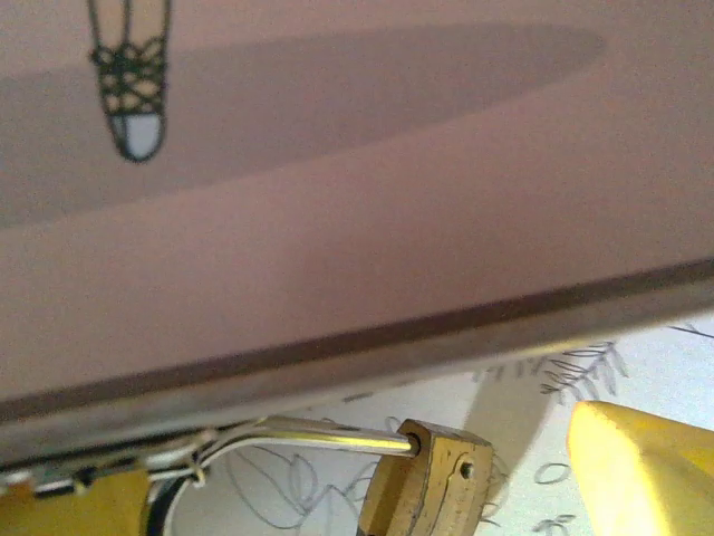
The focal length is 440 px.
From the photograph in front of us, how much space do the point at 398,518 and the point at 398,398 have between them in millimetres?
27

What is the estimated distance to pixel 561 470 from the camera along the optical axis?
0.349 ft

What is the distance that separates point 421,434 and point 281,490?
0.123 feet

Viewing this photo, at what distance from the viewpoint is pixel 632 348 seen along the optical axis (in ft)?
0.37

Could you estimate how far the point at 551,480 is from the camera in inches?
4.16

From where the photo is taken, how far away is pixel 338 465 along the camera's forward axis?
0.11 meters

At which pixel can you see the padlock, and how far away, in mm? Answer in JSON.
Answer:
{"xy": [428, 482], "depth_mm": 97}

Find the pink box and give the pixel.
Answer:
(357, 168)

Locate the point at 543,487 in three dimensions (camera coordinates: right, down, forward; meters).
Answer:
(0.045, 0.054, 0.105)

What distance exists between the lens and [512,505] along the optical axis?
0.10 metres

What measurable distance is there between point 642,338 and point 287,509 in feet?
0.33

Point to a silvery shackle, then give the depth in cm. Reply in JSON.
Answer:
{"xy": [324, 439], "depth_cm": 9.1}

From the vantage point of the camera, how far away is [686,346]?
11.3cm

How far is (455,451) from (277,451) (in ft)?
0.14

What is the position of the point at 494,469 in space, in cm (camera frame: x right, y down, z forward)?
(3.3, 4.9, 10.6)

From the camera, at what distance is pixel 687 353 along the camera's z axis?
113mm

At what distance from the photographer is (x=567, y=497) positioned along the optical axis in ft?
0.34
